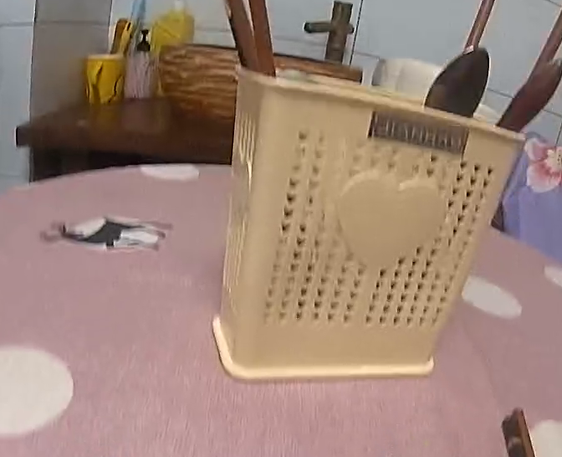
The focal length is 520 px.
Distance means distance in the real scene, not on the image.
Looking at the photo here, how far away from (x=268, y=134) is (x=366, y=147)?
44mm

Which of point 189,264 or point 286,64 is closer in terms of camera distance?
point 189,264

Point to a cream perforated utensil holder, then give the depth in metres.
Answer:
(355,234), 0.244 metres

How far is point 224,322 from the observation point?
29.1 centimetres

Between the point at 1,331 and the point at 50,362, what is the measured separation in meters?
0.046

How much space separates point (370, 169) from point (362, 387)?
125 mm

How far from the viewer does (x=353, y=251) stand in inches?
9.77

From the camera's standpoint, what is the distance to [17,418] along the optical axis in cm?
20.6

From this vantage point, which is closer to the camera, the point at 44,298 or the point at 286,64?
the point at 44,298

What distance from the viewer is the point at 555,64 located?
228 mm

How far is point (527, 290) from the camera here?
470 mm

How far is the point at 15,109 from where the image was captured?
846 millimetres

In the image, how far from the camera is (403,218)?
245 mm

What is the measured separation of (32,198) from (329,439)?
1.257 ft

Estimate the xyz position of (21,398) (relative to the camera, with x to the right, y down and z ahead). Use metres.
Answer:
(-0.128, 0.078, 0.219)

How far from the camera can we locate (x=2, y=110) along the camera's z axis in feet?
2.772

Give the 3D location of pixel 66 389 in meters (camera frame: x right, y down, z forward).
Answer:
(-0.108, 0.077, 0.232)

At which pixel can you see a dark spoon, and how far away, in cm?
(456,79), 24.8 cm

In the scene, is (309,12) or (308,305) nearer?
(308,305)
